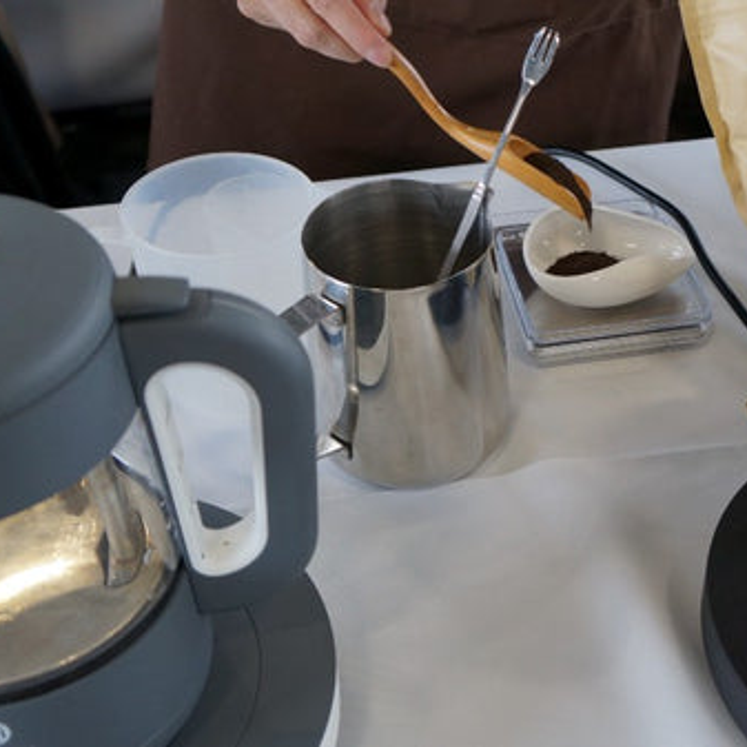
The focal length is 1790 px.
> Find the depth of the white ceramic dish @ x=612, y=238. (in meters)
0.950 meters
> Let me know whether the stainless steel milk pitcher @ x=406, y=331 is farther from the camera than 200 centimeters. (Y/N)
N
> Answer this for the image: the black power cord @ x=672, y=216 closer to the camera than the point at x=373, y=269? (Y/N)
N
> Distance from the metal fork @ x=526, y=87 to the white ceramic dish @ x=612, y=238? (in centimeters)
10.6 centimeters
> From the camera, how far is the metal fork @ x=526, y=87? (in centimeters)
88.3 centimeters
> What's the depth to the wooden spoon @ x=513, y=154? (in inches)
35.4 inches
